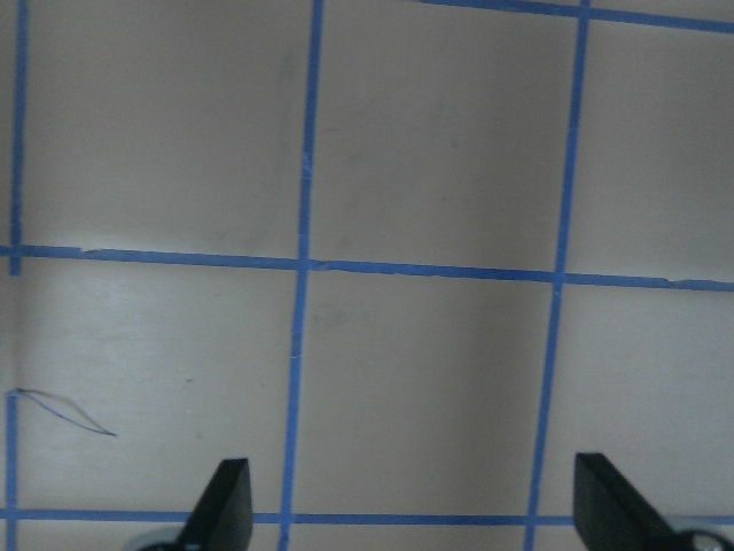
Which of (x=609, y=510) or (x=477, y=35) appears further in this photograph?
(x=477, y=35)

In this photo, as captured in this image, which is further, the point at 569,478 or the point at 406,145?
the point at 569,478

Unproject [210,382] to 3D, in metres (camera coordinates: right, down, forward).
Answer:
(-0.144, 0.097, 0.483)

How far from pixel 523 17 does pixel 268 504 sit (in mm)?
499

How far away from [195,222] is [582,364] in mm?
381

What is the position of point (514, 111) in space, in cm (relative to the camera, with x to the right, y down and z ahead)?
(13.0, -14.7, 47.9)

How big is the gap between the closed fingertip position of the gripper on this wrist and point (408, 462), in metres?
0.37

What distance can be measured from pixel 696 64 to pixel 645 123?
0.235 feet

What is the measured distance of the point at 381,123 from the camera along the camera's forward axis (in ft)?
1.54

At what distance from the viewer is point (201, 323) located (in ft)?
1.56

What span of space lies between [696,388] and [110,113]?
1.965 feet

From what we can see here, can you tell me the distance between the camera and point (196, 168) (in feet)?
1.51

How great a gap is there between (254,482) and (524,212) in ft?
1.16

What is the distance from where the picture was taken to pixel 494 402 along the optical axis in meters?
0.51

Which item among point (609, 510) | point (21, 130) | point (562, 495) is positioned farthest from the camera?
point (562, 495)

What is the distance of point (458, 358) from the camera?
1.636 ft

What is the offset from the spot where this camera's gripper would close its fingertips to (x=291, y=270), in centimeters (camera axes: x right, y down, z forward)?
(-8.1, -6.2, 31.8)

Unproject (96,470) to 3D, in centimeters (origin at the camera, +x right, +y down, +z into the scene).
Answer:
(-24.7, 17.6, 48.3)

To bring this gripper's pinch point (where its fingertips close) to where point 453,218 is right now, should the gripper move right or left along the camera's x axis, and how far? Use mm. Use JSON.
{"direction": "right", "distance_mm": 65}

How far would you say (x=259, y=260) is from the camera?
47.5 centimetres

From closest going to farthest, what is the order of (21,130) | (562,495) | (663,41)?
1. (21,130)
2. (663,41)
3. (562,495)

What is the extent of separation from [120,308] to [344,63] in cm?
29.0

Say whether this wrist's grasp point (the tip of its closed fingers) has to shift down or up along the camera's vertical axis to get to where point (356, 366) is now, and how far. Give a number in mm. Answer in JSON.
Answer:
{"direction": "down", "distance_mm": 26}

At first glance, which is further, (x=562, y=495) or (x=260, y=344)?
(x=562, y=495)

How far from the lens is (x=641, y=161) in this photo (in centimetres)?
49.3

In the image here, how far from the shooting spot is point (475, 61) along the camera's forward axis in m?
0.47

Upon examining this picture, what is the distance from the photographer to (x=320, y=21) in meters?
0.46
